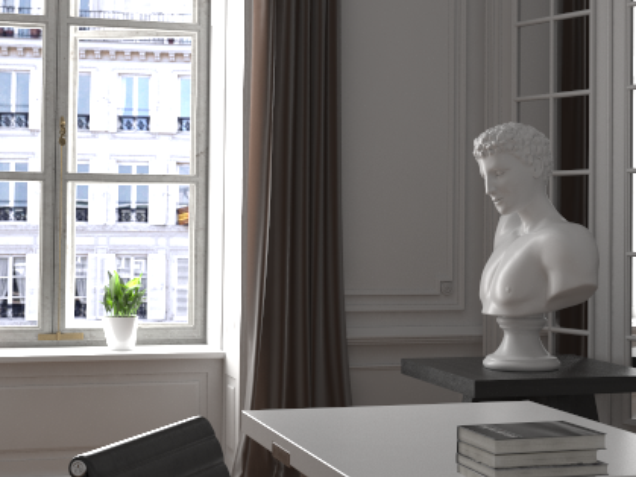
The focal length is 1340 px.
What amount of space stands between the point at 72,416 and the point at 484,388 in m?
2.19

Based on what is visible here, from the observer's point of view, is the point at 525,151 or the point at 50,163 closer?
the point at 525,151

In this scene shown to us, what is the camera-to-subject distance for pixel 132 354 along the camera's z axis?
604 cm

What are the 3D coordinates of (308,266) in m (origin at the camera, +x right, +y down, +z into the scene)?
(-0.04, 0.12, 5.85)

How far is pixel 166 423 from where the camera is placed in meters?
6.14

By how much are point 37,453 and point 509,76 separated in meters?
2.68

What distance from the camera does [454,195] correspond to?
6145 millimetres

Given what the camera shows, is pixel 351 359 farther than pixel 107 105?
No

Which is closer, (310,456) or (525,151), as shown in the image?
(310,456)

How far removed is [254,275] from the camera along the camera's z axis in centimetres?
577

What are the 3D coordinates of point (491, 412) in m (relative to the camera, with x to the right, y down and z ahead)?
(0.50, 0.50, 3.86)

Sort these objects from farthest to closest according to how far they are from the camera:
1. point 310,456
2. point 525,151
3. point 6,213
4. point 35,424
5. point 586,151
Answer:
point 6,213
point 35,424
point 586,151
point 525,151
point 310,456

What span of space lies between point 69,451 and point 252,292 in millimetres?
1121

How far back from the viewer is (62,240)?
6307 millimetres

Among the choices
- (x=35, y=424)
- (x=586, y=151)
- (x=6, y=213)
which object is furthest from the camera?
(x=6, y=213)

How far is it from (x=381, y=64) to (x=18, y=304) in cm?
402

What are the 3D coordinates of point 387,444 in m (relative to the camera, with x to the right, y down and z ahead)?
(0.17, 0.50, 3.31)

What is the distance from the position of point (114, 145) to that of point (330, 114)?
369cm

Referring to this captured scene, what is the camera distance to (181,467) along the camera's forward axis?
7.85 ft

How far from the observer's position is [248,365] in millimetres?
5795

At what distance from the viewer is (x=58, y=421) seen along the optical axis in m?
6.01

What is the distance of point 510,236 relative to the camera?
5073 millimetres

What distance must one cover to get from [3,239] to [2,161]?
519 millimetres
